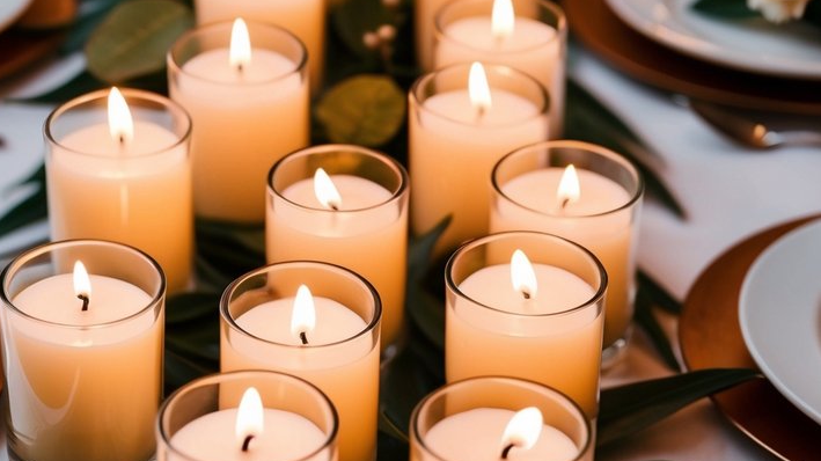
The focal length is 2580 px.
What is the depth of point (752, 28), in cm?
130.2
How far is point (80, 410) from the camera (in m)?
0.966
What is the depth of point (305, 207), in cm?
102.7
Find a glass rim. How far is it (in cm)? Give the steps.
Location: (255, 377)
Opposite edges: (155, 423), (338, 419)
Apparent span = √((338 − 155)² + (423 − 419)²) = 183 px
Actual span ≈ 6.4 cm
Depth = focal length × actual span / apparent span = 2580 × 6.4 / 183 = 90.2 cm
